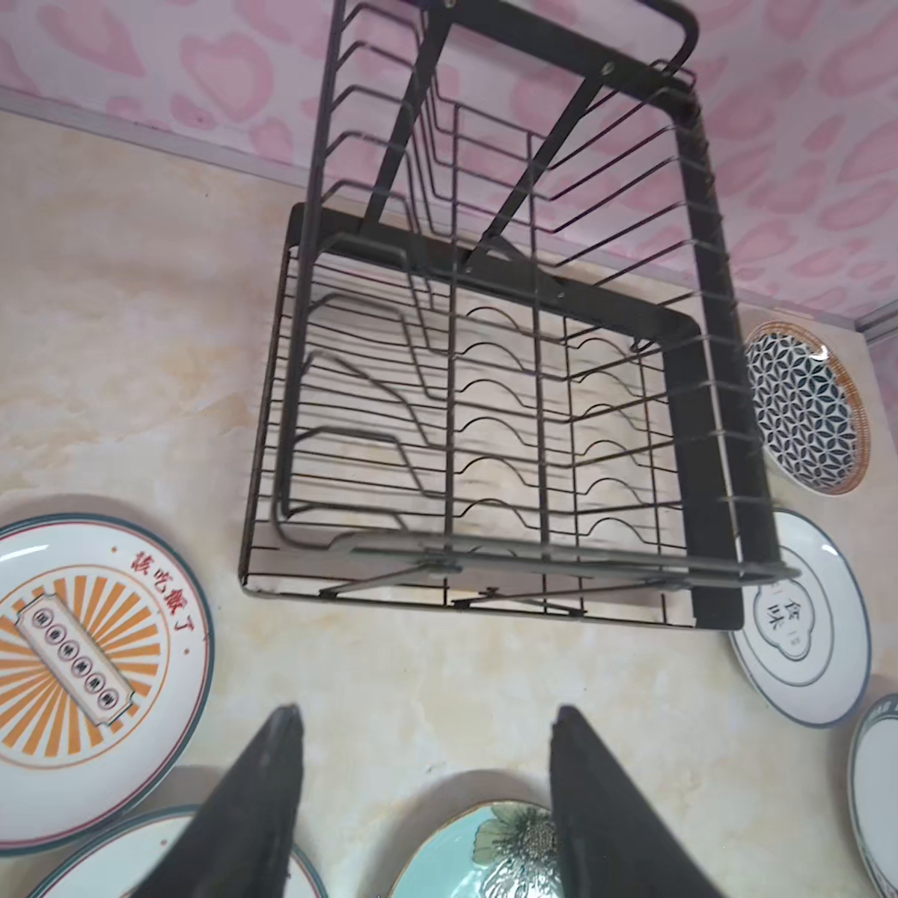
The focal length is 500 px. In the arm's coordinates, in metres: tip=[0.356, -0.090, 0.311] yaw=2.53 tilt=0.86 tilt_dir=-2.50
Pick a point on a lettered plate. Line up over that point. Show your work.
Lettered plate: pixel (40, 671)
Going straight down, the gripper lands at: (280, 661)
Offset right in the image ≈ -0.144 m
Offset up in the image ≈ -0.003 m
Image right, in the arm's axes = (cos(yaw), sin(yaw)) = (cos(2.53), sin(2.53)) = (-0.819, 0.574)
Image up, in the arm's axes = (-sin(yaw), cos(yaw)) = (-0.574, -0.819)
Move = offset right * image right + offset up * image up = -0.144 * (-0.819, 0.574) + (-0.003) * (-0.574, -0.819) = (0.120, -0.080) m
Target = tip + move = (0.356, -0.090) + (0.120, -0.080) = (0.476, -0.170) m
Length of the move = sqrt(0.120^2 + (-0.080)^2) = 0.144 m
Already lined up (within 0.02 m)? 0.144 >= 0.02, so no
